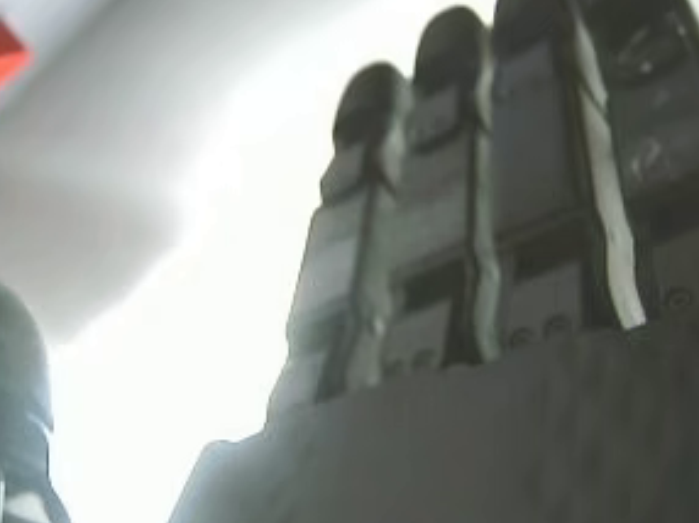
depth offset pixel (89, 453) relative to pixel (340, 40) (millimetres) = 63
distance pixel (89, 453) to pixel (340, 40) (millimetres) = 218
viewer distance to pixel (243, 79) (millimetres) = 323
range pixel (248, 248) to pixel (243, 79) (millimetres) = 70
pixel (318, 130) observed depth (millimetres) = 321
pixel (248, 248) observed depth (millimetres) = 341
